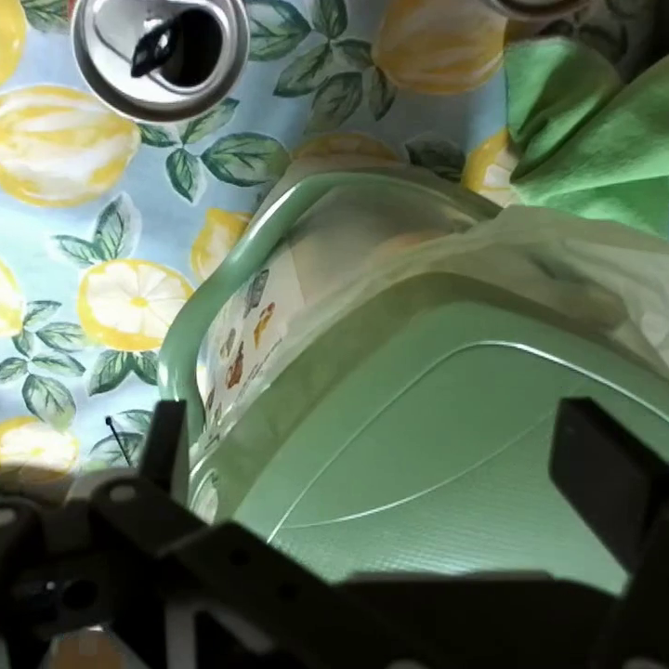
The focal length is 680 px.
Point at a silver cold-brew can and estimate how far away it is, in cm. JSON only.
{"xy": [157, 47], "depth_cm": 34.0}
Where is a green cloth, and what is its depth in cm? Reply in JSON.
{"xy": [608, 140], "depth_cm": 37.6}
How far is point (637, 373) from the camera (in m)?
0.220
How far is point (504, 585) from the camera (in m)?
0.095
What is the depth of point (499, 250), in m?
0.226
